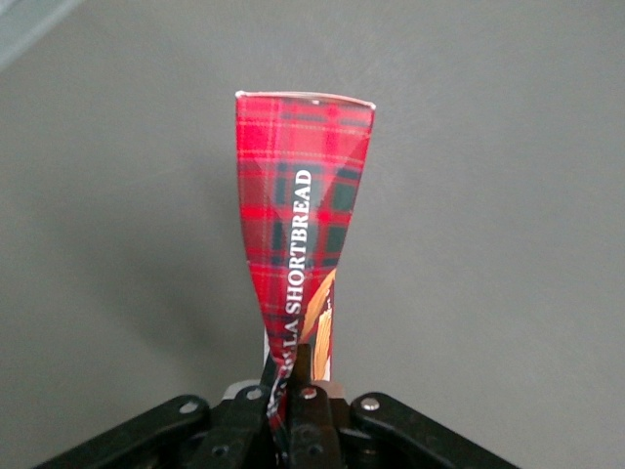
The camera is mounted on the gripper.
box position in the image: (301, 235)
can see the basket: 0.
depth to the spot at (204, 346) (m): 0.314
